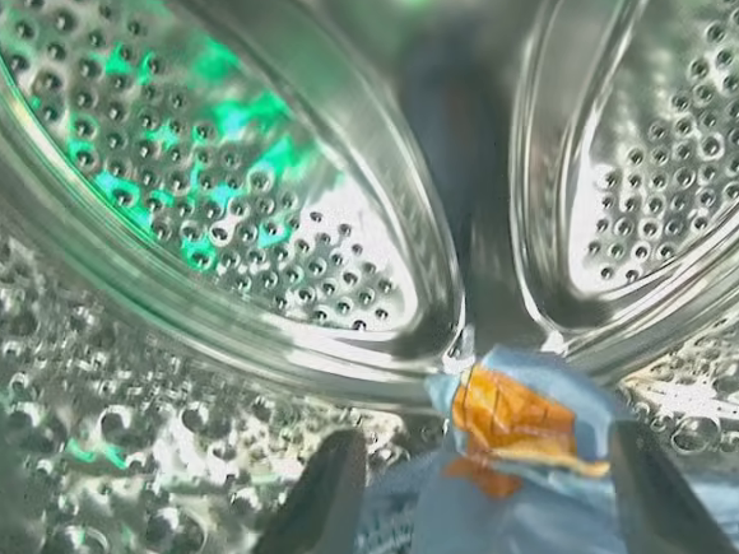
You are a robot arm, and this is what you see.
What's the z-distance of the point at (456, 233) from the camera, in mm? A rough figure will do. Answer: 371
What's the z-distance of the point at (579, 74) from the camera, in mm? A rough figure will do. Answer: 331
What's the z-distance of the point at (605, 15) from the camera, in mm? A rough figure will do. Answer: 318
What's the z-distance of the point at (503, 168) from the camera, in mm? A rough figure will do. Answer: 352
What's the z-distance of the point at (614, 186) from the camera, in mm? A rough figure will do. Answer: 352
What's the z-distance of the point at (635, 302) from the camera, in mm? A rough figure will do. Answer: 370
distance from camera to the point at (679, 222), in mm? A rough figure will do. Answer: 350
